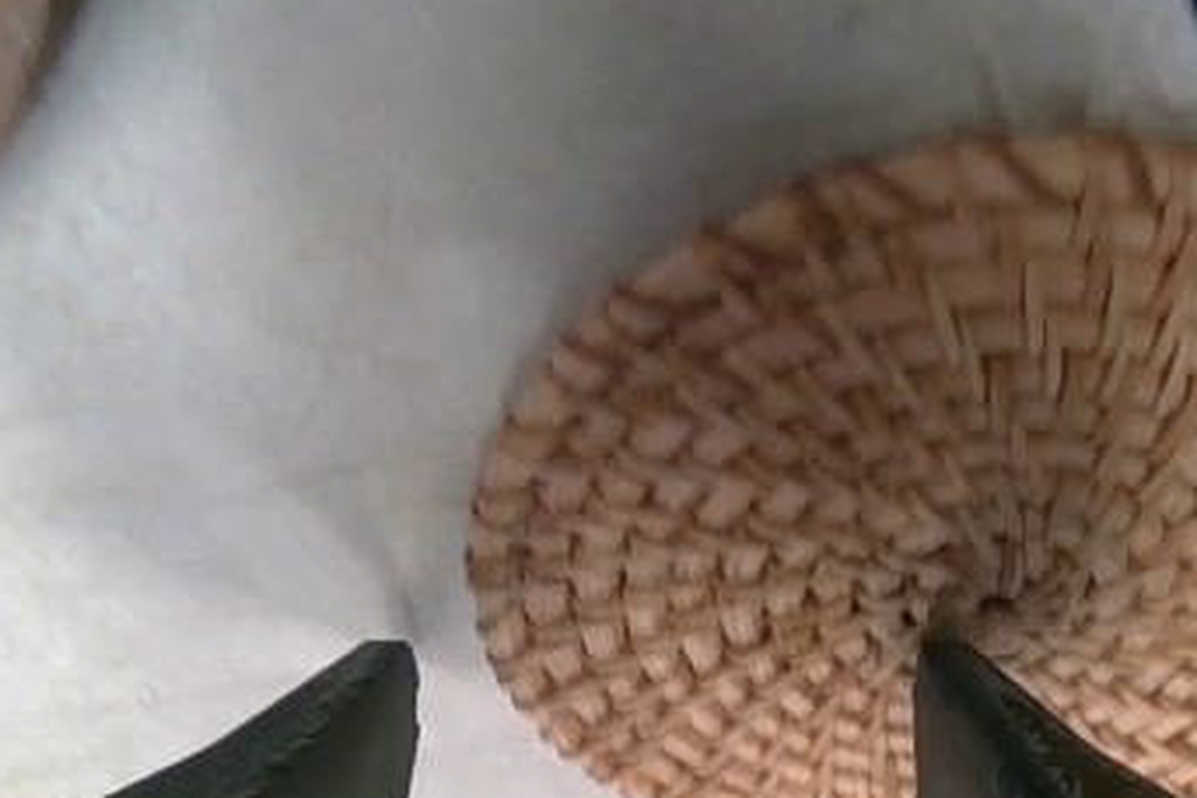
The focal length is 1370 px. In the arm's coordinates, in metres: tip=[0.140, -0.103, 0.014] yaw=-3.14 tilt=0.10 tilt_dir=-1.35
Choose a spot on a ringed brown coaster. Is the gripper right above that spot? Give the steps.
Ringed brown coaster: at (1121, 411)
Spot straight below the gripper: (663, 660)
Gap right in the image ~ 0.043 m
Gap up in the image ~ 0.036 m
Image right, in the arm's axes = (cos(yaw), sin(yaw)) = (cos(-3.14), sin(-3.14)) = (-1.000, -0.002)
Image up, in the arm's axes = (-sin(yaw), cos(yaw)) = (0.002, -1.000)
Move = gap right * image right + gap up * image up = 0.043 * (-1.000, -0.002) + 0.036 * (0.002, -1.000) = (-0.043, -0.036) m
New position = tip + move = (0.140, -0.103) + (-0.043, -0.036) = (0.097, -0.139) m
Length of the move = sqrt((-0.043)**2 + (-0.036)**2) = 0.056 m
Lined up (within 0.02 m)? 0.056 >= 0.02, so no
